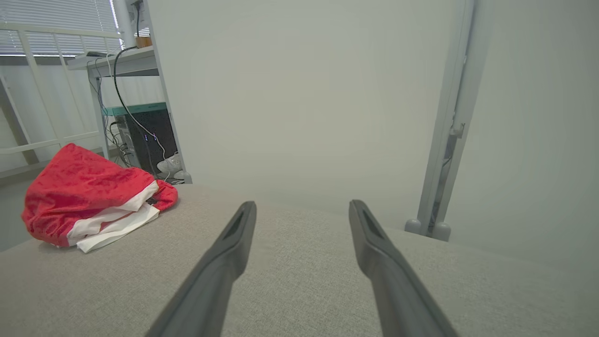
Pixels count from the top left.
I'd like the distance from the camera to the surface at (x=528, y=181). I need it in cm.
~48.4 cm
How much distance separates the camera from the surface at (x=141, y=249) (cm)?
~34.0 cm
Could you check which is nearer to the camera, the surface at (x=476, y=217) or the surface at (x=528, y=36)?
The surface at (x=528, y=36)
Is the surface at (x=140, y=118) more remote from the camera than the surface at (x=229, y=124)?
Yes
